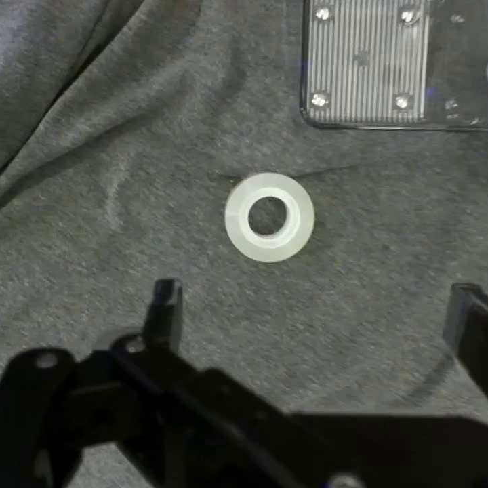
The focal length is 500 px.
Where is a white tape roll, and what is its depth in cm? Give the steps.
Location: (272, 248)
Edges: (224, 217), (314, 217)
Apparent size = 314 - 224 = 90 px
Real size: about 5.6 cm
Distance from the camera = focal length * real size / apparent size = 500 * 5.6 / 90 = 31.1 cm
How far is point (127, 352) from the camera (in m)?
0.112
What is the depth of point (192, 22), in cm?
29.0
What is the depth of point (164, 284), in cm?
15.0
